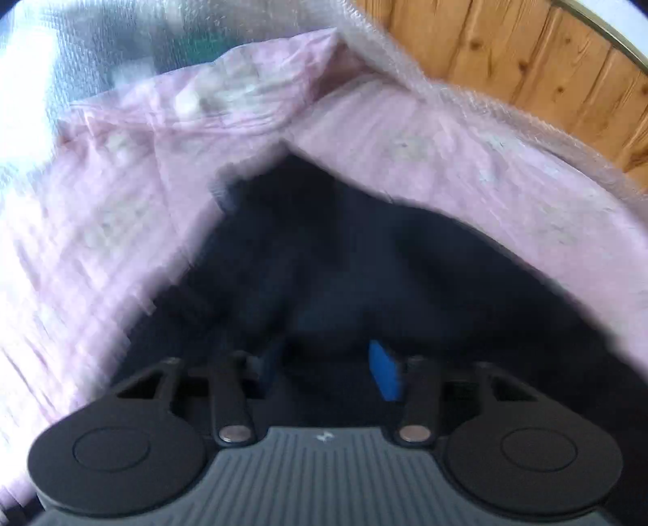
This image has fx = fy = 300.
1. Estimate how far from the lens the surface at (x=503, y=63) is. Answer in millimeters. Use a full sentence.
The image puts the surface at (x=503, y=63) at a depth of 276 mm.
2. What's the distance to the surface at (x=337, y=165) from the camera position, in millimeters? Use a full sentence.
Along the camera's viewing axis, the surface at (x=337, y=165) is 294 mm out.
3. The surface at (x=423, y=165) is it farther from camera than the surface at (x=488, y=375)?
yes
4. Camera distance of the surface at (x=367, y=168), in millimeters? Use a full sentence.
Judging by eye, the surface at (x=367, y=168) is 297 mm from the camera.
